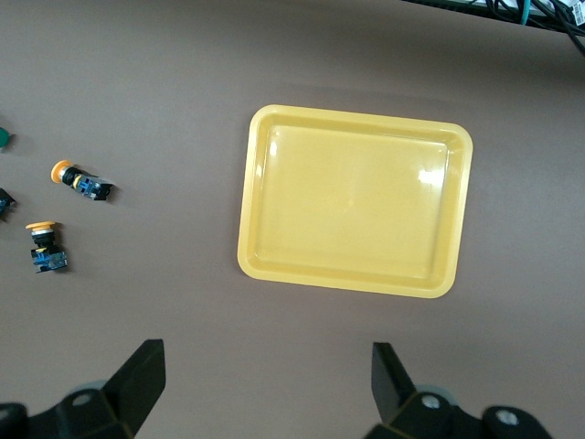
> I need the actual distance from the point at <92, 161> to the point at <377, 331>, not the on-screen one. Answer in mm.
roughly 536 millimetres
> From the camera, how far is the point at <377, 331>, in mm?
roughly 569 millimetres
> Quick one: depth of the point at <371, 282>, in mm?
roughly 549 millimetres
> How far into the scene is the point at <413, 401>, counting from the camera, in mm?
roughly 106 millimetres
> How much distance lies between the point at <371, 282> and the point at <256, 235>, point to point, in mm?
roughly 195 millimetres
